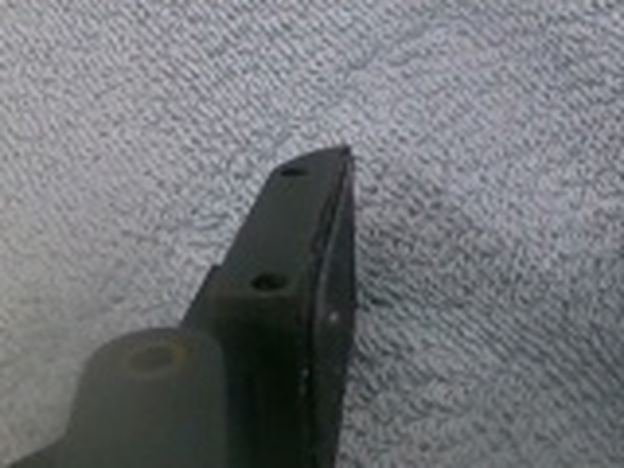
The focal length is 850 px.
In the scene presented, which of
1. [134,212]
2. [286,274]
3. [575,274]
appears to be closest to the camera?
[286,274]

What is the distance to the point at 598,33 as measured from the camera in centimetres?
14.2

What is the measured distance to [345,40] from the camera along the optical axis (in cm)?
15.9

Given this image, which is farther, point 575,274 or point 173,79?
point 173,79

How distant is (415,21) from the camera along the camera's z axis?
0.155 m

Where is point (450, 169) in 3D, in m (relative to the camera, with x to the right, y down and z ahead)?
(0.023, -0.011, 0.140)

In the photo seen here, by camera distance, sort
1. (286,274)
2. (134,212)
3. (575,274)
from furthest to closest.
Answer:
1. (134,212)
2. (575,274)
3. (286,274)

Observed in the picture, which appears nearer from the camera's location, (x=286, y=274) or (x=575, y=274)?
(x=286, y=274)

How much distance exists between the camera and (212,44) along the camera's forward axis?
0.169 metres

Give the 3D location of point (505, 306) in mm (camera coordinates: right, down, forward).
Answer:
(27, 10, 115)

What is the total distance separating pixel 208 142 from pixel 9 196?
4.2 centimetres

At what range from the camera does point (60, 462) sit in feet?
0.210

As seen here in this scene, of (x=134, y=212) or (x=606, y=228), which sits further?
(x=134, y=212)

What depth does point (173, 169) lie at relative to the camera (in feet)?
0.526

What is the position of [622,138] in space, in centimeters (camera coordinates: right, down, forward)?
(5.1, -1.6, 13.4)

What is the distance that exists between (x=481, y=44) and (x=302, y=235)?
0.077 metres

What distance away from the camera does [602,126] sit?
0.136 metres

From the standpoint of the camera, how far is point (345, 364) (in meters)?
0.097

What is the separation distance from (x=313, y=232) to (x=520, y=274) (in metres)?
0.042

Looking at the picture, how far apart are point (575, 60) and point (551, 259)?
0.145 ft

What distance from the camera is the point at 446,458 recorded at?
0.107m
